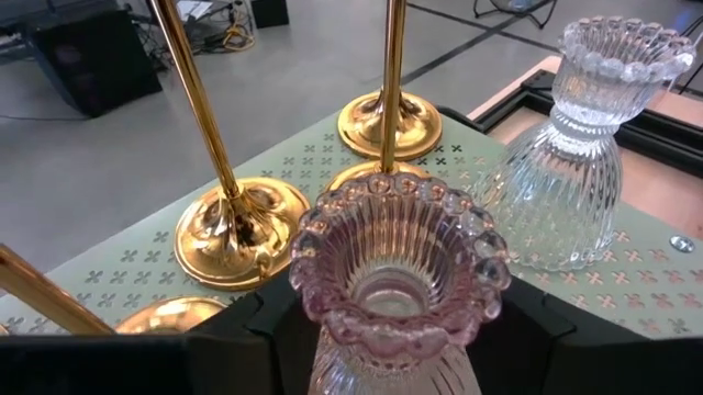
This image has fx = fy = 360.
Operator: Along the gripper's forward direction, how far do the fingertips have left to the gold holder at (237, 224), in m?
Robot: The axial distance from the jaws to the gold holder at (237, 224) is 0.052 m.
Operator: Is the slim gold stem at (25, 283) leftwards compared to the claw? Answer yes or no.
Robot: Yes
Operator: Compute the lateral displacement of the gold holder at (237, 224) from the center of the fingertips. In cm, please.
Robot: The lateral offset of the gold holder at (237, 224) from the gripper fingertips is 6.4 cm left.
